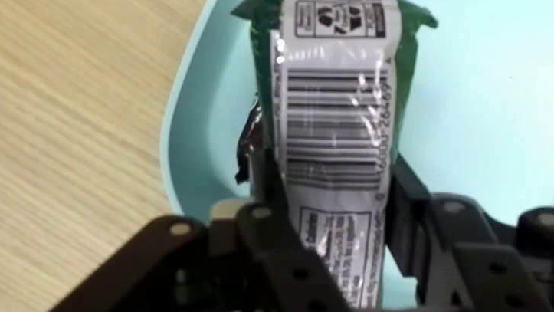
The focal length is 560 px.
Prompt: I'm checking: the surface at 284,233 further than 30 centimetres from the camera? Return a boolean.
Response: false

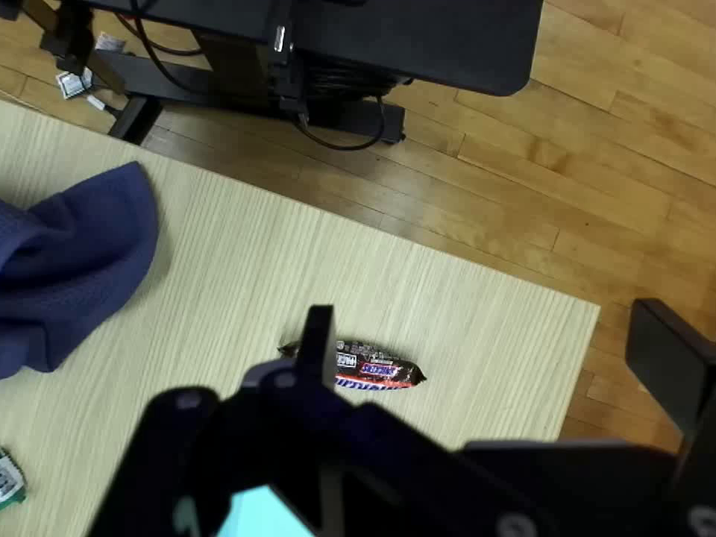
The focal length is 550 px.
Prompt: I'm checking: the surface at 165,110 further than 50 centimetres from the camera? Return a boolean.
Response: true

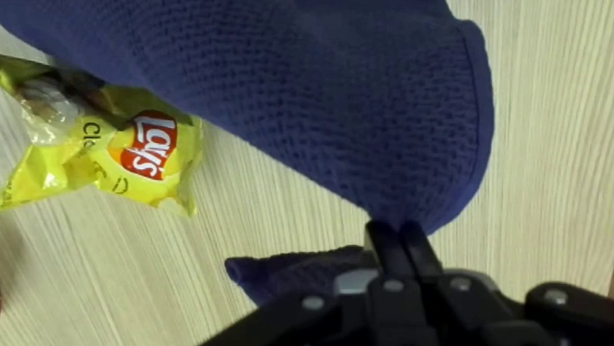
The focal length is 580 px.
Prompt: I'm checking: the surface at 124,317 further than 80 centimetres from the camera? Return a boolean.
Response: false

